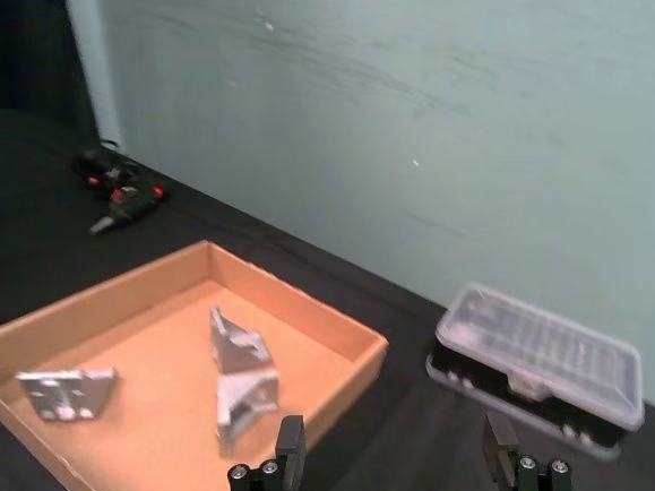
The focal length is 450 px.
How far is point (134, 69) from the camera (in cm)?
98.5
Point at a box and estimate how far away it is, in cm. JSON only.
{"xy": [144, 466], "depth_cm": 26.9}
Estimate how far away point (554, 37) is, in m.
0.544
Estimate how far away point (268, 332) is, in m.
0.388
